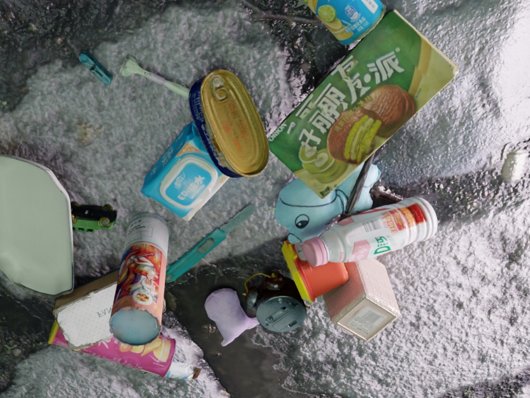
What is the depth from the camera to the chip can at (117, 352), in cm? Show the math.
Edges: (53, 328), (171, 363)
True span across the line of sight ≈ 21.3 cm
Span in the image = √((171 − 53)² + (363 − 328)²) = 123 px
Focal length ≈ 580 px
Depth = focal length × true span ÷ span in the image = 580 × 21.3 ÷ 123 = 100.4 cm
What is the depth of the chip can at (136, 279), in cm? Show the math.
Edges: (151, 213), (131, 345)
True span across the line of sight ≈ 19.2 cm
Span in the image = √((151 − 131)² + (345 − 213)²) = 134 px
Depth = focal length × true span ÷ span in the image = 580 × 19.2 ÷ 134 = 83.1 cm
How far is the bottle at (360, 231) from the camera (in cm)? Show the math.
Edges: (300, 257), (435, 212)
True span across the line of sight ≈ 20.8 cm
Span in the image = √((435 − 300)² + (257 − 212)²) = 142 px
Depth = focal length × true span ÷ span in the image = 580 × 20.8 ÷ 142 = 85.0 cm
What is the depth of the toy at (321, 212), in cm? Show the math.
Edges: (277, 222), (379, 169)
True span across the line of sight ≈ 17.1 cm
Span in the image = √((379 − 277)² + (222 − 169)²) = 115 px
Depth = focal length × true span ÷ span in the image = 580 × 17.1 ÷ 115 = 86.2 cm
